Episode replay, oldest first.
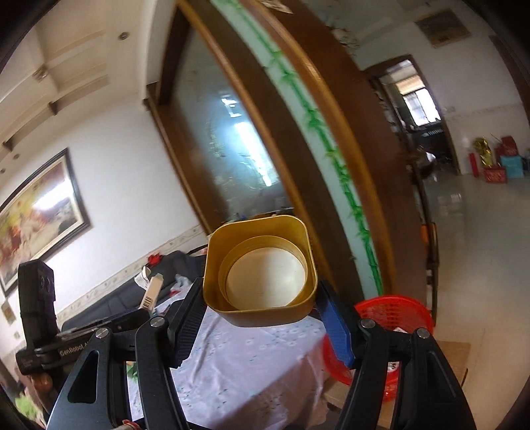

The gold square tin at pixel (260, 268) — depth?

13.2 cm.

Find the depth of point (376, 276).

66.3 cm.

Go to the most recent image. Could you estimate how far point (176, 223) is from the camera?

210.0 cm.

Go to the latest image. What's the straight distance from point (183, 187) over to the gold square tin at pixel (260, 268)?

191.0 cm.

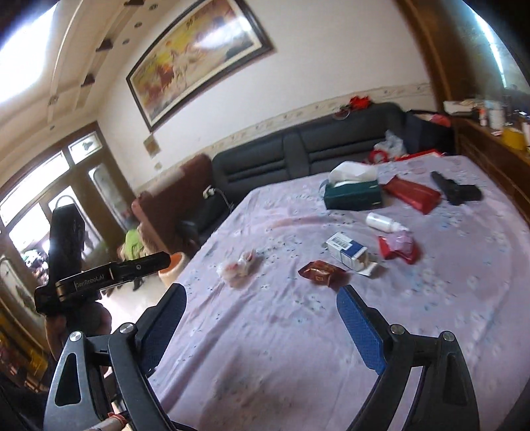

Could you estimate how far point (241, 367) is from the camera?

24.4 cm.

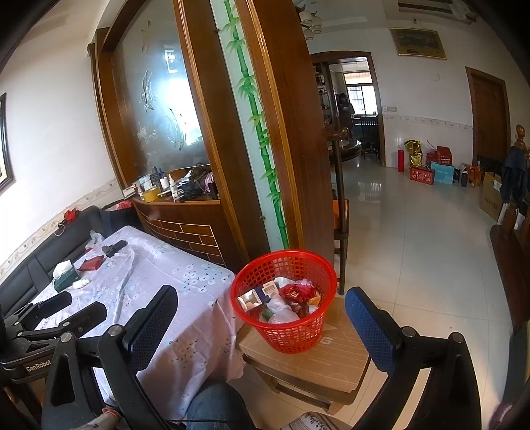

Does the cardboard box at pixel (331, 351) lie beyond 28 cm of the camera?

Yes.

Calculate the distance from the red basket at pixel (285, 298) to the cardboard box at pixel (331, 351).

17.9 cm.

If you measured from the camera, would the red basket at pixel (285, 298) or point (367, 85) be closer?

The red basket at pixel (285, 298).

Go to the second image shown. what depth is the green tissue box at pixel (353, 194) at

44.9 cm.

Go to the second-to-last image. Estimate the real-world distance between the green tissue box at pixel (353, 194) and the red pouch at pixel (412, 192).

16.0 cm.

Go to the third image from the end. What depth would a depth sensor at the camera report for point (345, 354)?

6.3 cm.

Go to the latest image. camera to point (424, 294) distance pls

101.2 cm.

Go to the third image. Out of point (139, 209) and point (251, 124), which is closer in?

Point (251, 124).

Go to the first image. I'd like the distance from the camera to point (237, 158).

104.7 cm.

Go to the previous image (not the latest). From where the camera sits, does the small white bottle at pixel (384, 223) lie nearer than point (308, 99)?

Yes.

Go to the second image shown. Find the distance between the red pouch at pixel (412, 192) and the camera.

39.8 cm.

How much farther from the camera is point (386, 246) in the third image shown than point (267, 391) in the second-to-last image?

132.8 cm.

